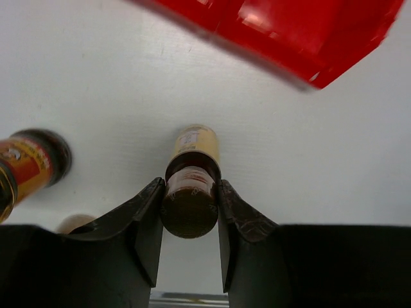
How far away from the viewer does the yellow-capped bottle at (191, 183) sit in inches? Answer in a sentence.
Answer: The camera sees the yellow-capped bottle at (191, 183) at a depth of 4.8 in.
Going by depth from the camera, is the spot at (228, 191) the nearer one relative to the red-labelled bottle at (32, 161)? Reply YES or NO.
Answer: YES
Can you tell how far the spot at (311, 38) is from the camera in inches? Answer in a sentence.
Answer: The estimated depth of the spot at (311, 38) from the camera is 10.3 in.
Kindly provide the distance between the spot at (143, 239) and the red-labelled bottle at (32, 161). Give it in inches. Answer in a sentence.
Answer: The Euclidean distance from the spot at (143, 239) to the red-labelled bottle at (32, 161) measures 7.3 in.
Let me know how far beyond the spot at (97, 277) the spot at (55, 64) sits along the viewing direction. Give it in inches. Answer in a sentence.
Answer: The extra depth of the spot at (55, 64) over the spot at (97, 277) is 8.0 in.
